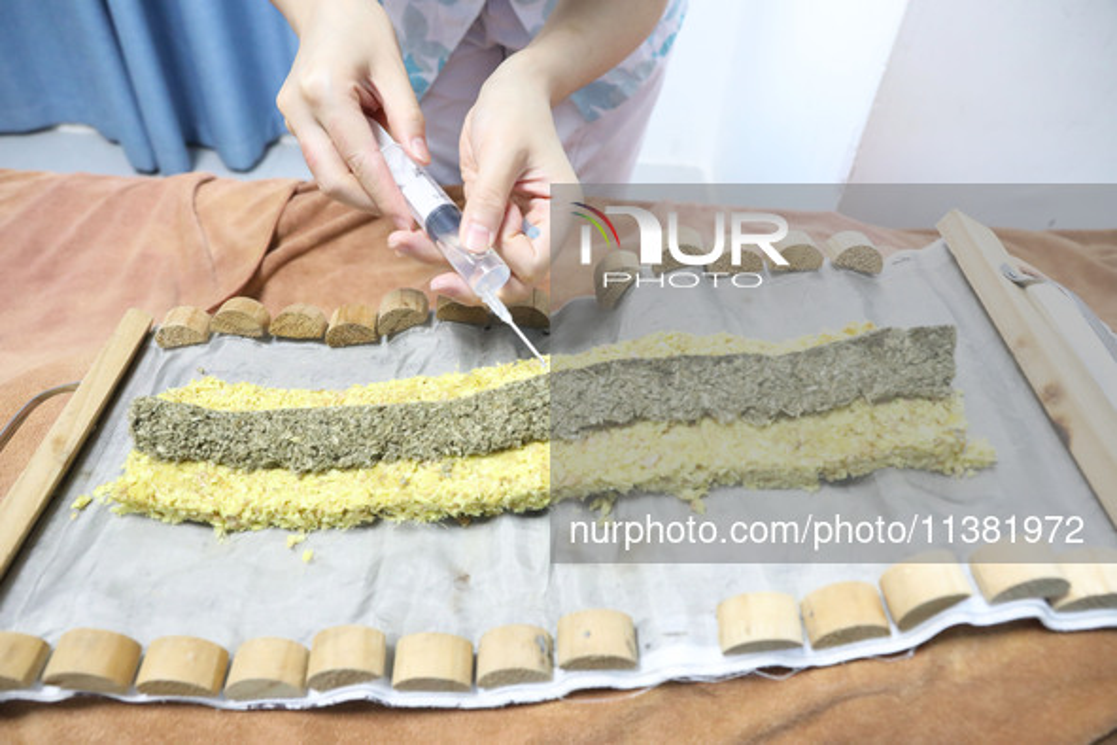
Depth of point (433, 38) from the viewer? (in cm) Point (433, 38) sits about 54 cm away.
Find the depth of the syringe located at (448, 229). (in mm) The syringe located at (448, 229) sits about 451 mm away.
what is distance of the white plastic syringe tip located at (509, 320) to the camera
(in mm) 456 mm, roughly.
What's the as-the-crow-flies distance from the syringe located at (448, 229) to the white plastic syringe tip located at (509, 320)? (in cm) My estimate is 5 cm.
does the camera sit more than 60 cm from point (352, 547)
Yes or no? No
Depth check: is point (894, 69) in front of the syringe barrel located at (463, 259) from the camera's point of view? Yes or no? No
